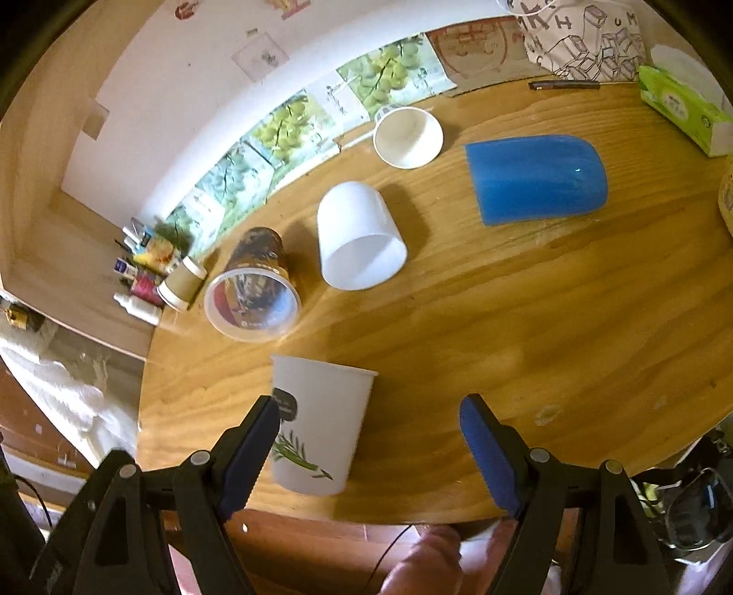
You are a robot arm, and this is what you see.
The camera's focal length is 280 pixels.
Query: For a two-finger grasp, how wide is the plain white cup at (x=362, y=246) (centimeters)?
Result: 6.2 centimeters
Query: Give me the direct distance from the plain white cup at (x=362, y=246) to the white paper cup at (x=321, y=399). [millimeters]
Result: 112 millimeters
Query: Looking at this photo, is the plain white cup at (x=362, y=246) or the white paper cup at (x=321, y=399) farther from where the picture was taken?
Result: The plain white cup
